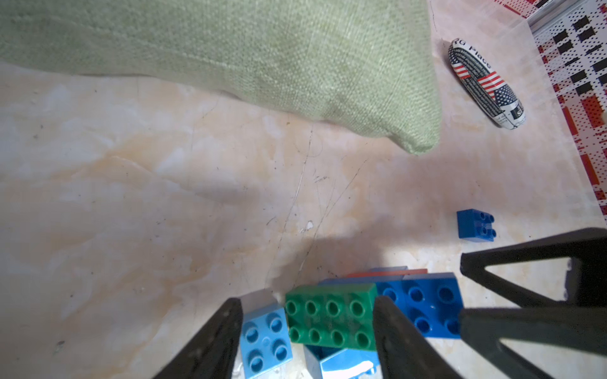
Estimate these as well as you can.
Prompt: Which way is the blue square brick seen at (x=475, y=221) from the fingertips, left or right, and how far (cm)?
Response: Roughly 19.2 cm to the right for the blue square brick seen at (x=475, y=221).

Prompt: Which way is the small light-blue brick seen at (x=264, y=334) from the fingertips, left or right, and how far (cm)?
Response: Roughly 2.8 cm to the left for the small light-blue brick seen at (x=264, y=334).

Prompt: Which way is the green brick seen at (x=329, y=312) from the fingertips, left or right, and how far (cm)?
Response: Roughly 1.4 cm to the right for the green brick seen at (x=329, y=312).

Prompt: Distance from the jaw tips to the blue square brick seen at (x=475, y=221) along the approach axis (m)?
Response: 0.138 m.

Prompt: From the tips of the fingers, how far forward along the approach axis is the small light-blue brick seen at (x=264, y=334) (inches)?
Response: 0.9 in ahead.

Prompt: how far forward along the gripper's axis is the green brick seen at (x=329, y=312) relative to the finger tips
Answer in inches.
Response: The green brick seen at (x=329, y=312): 0.9 in.

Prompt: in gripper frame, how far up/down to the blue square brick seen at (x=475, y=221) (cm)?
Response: The up/down move of the end effector in its own frame that lines it up with the blue square brick seen at (x=475, y=221) is 5.5 cm down.

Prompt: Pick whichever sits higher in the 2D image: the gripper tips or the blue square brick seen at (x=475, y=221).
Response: In the 2D image, the blue square brick seen at (x=475, y=221) appears higher than the gripper tips.

